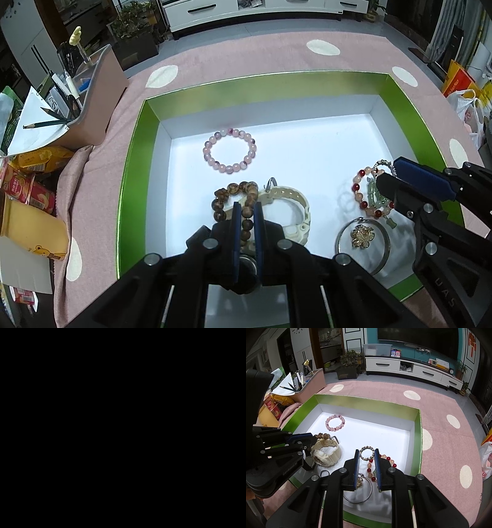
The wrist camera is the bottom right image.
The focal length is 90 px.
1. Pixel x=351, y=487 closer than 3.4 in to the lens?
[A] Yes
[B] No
A
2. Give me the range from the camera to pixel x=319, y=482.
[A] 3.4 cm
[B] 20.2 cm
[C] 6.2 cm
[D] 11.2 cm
C
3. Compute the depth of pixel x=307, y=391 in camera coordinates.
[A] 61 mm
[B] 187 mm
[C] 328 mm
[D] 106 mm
C
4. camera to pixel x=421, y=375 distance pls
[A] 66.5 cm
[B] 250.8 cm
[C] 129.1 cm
C
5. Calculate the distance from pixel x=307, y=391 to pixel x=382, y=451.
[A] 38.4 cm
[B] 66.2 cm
A
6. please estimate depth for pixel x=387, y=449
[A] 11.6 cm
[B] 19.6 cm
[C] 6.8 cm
B
